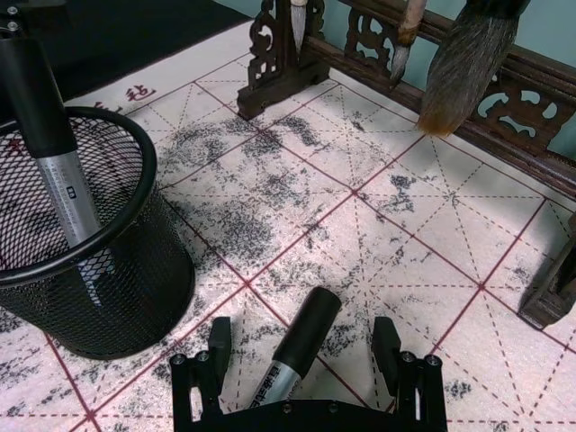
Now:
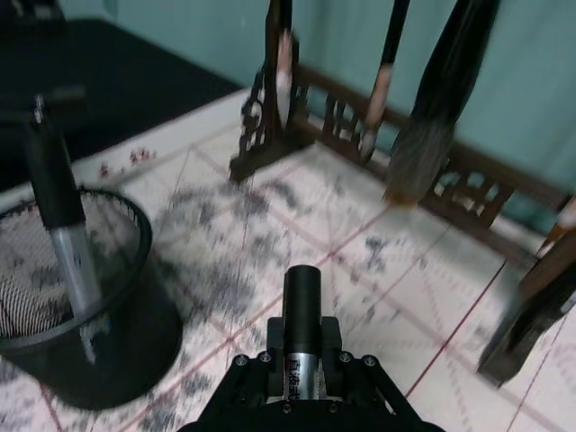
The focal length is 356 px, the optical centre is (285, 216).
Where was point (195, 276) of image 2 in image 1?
[206, 218]
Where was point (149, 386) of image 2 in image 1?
[163, 332]
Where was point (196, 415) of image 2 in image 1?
hidden
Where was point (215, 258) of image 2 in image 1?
[226, 198]
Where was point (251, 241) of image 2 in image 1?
[265, 180]
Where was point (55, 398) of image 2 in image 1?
[62, 345]
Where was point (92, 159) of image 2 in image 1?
[84, 98]
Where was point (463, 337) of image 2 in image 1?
[501, 277]
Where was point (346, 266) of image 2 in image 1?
[370, 205]
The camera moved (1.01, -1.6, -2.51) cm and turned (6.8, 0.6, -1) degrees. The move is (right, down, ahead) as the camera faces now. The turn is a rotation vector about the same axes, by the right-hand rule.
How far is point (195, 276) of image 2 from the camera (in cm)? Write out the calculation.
Match in image 1: (206, 218)
Lens distortion: small
Without the rotation = (206, 218) rotated by (-6.8, -0.6, 1) degrees = (201, 259)
Shift in y = 259 - 276 = -17 px
Pixels from centre = 259 - 216 = 43 px
Depth = (focal length * move down - pixels from centre * move ahead) / shift = (356 * (-1.6) - 43 * (-2.51)) / (-17) = (-569.6 - (-107.93)) / (-17) = -461.67 / (-17) = 27.2 cm
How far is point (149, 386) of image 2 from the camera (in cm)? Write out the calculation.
Match in image 1: (163, 332)
Lens distortion: small
Without the rotation = (163, 332) rotated by (-6.8, -0.6, 1) degrees = (150, 379)
Shift in y = 379 - 386 = -7 px, too small to triangulate
Estimated depth ≈ 20.7 cm
